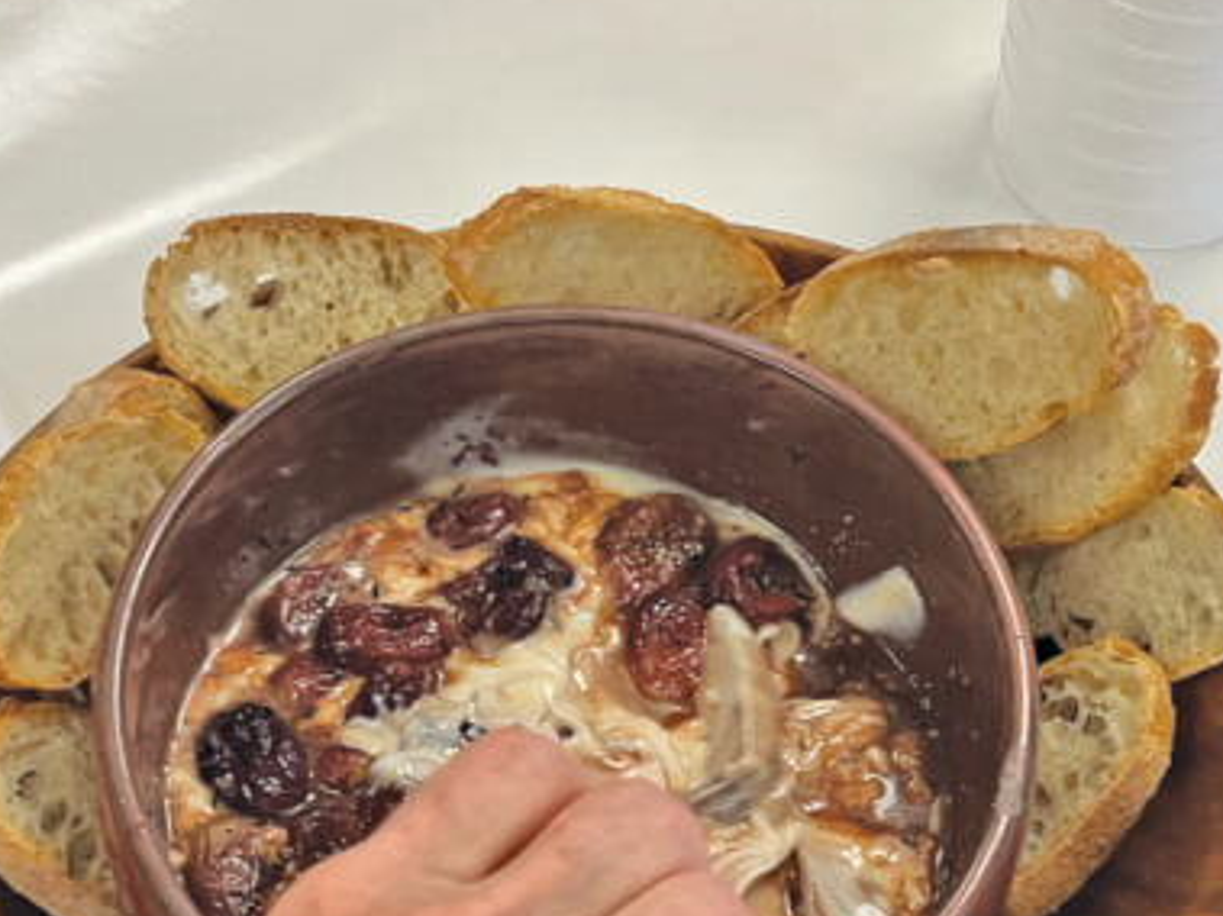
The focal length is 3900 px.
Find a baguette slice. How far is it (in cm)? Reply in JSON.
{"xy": [972, 330], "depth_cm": 88.5}
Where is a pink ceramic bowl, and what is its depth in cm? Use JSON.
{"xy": [630, 424], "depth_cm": 89.6}
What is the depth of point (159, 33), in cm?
110.7
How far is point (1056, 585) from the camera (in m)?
0.897
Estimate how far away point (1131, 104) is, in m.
1.009
